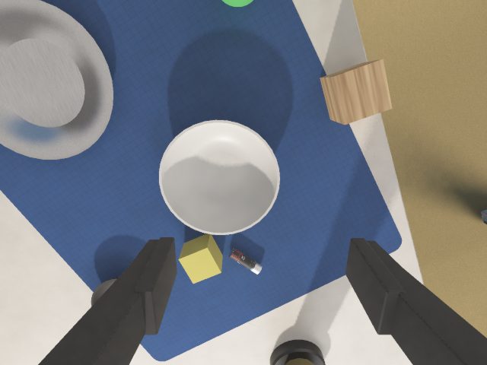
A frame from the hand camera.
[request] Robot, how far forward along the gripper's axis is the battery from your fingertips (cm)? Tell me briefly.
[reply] 24.7 cm in the pointing direction.
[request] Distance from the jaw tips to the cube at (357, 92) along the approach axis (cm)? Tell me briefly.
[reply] 21.6 cm or so.
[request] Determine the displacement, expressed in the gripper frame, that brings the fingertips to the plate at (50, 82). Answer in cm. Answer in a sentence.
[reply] Go 23.2 cm left, 6.6 cm up and 26.1 cm forward.
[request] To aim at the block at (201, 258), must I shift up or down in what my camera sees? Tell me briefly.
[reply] Down, in the camera frame.
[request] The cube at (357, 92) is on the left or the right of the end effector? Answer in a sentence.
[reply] I'd say right.
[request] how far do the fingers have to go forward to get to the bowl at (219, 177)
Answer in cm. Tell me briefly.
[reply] 26.0 cm more.
